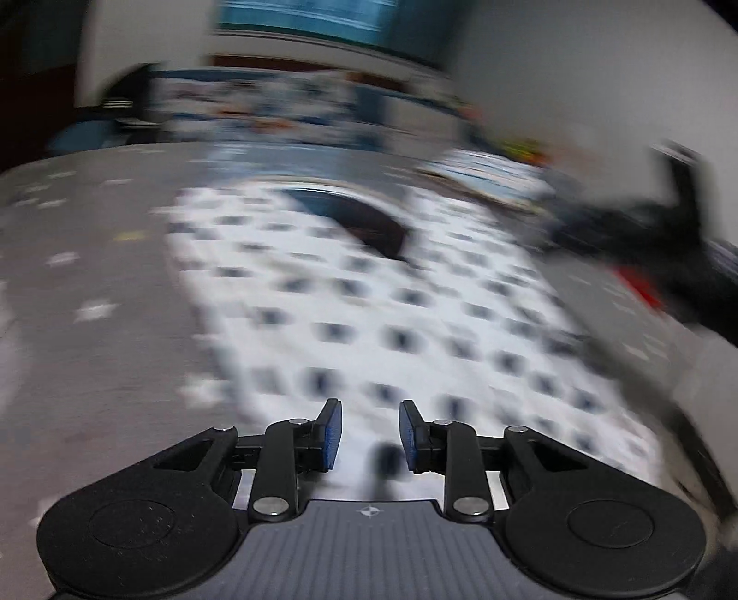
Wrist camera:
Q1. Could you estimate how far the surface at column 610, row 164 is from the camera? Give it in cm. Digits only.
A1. 146.2

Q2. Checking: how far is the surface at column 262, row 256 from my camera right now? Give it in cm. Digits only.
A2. 29.1

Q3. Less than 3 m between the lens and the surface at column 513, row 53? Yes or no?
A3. yes

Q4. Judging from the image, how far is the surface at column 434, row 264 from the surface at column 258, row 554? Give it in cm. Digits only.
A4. 34.5

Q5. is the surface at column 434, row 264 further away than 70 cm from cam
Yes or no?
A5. no

